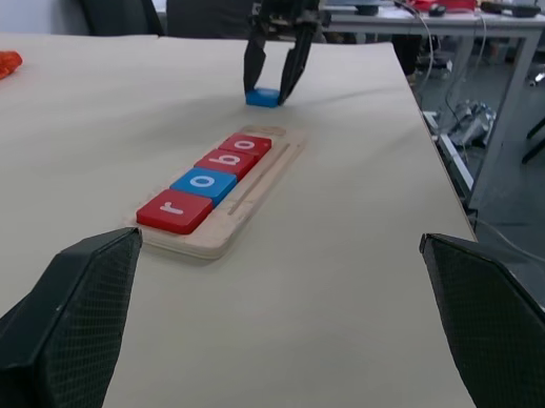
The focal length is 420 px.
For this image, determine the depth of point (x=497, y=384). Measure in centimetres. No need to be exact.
~7cm
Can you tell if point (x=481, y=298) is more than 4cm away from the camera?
yes
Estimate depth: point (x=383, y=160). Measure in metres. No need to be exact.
~0.30m
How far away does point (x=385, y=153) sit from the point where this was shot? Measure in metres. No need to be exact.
~0.31m
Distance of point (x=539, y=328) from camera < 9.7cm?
yes
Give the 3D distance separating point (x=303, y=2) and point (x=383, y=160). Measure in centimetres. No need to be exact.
~16cm
